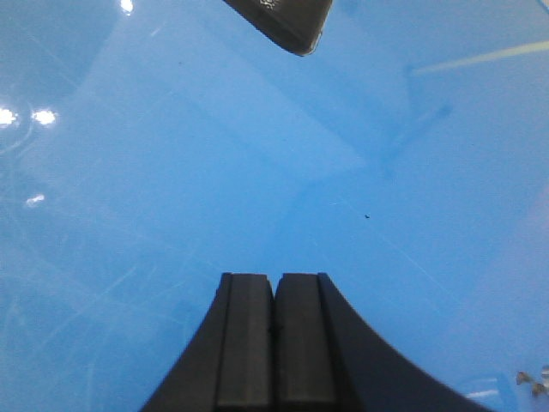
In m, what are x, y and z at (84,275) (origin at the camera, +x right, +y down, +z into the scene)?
(-0.086, 0.038, 0.195)

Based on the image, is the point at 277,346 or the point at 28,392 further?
the point at 28,392

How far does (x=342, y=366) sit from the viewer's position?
0.073 metres

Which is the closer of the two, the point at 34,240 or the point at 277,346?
the point at 277,346

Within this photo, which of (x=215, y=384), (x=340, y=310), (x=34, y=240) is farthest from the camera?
(x=34, y=240)

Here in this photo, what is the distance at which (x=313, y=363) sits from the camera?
80 mm

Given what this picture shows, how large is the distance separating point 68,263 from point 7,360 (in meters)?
0.053

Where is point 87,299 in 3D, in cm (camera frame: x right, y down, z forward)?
(-8.6, 5.0, 19.9)

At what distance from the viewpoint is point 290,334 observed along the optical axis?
0.087m

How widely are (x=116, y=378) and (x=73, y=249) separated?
0.223 feet

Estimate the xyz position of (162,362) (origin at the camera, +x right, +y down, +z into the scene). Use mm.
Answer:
(-54, 84, 208)

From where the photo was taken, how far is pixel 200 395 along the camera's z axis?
70mm

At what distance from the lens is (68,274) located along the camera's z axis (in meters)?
0.194

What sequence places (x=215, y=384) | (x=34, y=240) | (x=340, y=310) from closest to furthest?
(x=215, y=384) < (x=340, y=310) < (x=34, y=240)

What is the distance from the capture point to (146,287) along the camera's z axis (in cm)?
19.9

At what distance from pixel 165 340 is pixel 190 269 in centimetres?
3.9

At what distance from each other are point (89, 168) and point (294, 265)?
0.104m

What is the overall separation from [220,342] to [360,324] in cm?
2.9

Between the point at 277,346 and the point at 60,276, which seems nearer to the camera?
the point at 277,346

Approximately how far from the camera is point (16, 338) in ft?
0.640

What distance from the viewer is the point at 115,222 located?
7.56 inches

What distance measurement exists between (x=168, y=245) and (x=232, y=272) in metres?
0.032

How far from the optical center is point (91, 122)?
0.647ft
